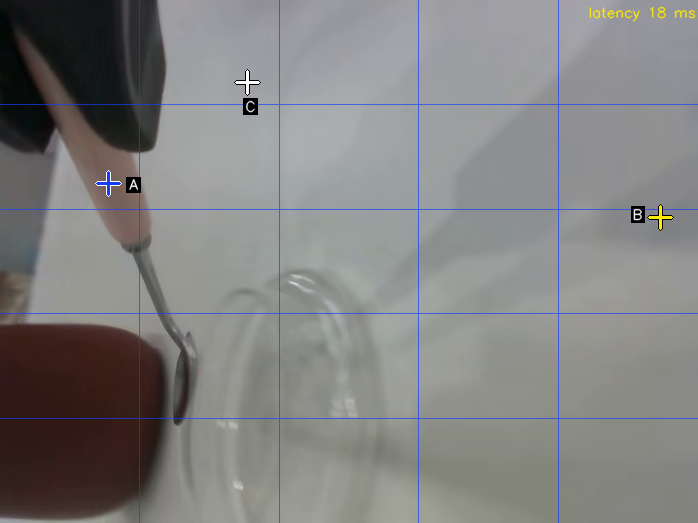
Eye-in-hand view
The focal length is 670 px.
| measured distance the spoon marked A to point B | 4 inches |
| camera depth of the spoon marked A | 5 inches |
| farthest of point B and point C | Point C |
